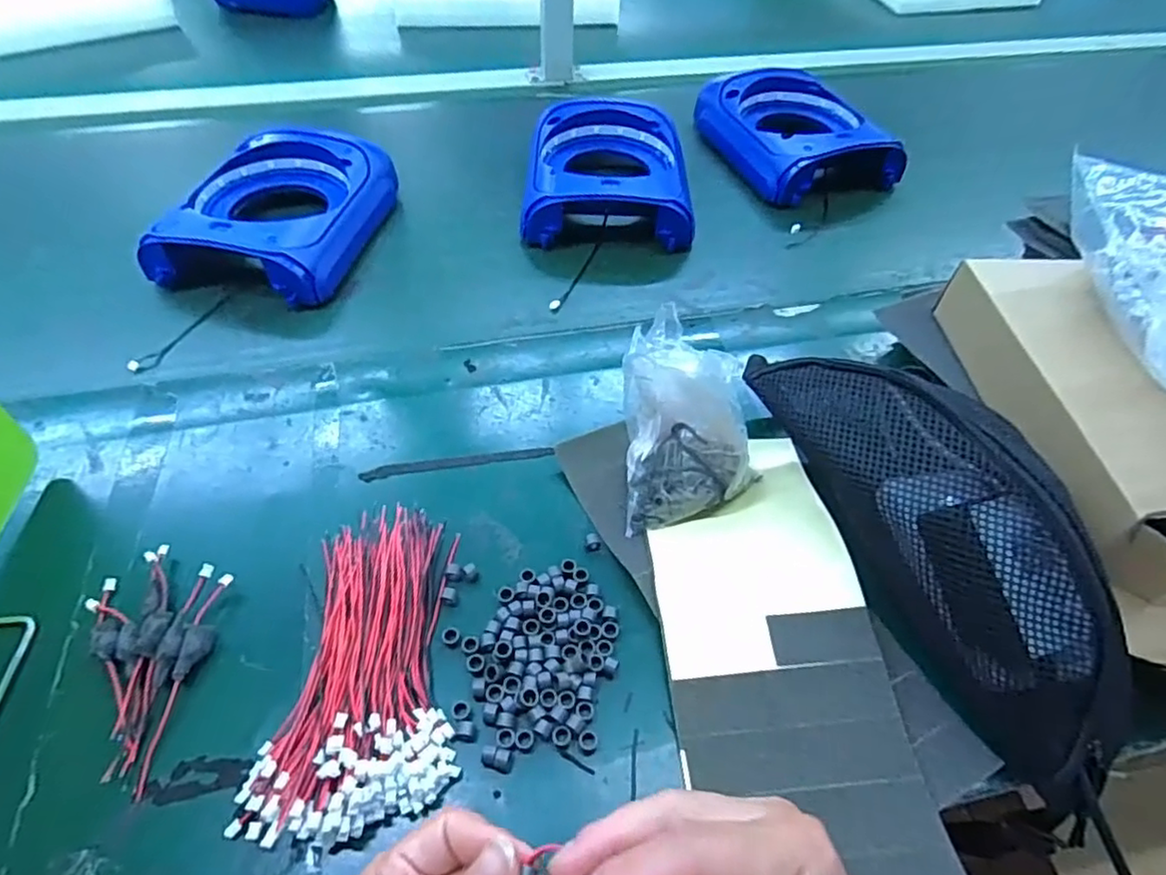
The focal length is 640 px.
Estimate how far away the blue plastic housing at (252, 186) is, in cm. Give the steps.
Edges: (147, 228), (381, 227)
Actual size ≈ 23.1 cm
Size in pixels = √((381 − 147)² + (228 − 227)²) = 234 px
Distance = focal length × actual size / size in pixels = 640 × 23.1 / 234 = 63.2 cm
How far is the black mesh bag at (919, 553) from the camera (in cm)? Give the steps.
Edges: (829, 358), (1083, 810)
Actual size ≈ 30.6 cm
Size in pixels = √((1083 − 829)² + (810 − 358)²) = 518 px
Distance = focal length × actual size / size in pixels = 640 × 30.6 / 518 = 37.8 cm
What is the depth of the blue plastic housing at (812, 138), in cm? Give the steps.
Edges: (728, 75), (886, 192)
Actual size ≈ 23.3 cm
Size in pixels = √((886 − 728)² + (192 − 75)²) = 197 px
Distance = focal length × actual size / size in pixels = 640 × 23.3 / 197 = 75.7 cm
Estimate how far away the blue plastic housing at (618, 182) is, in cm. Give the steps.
Edges: (520, 217), (695, 217)
Actual size ≈ 18.9 cm
Size in pixels = 695 − 520 = 175 px
Distance = focal length × actual size / size in pixels = 640 × 18.9 / 175 = 69.1 cm
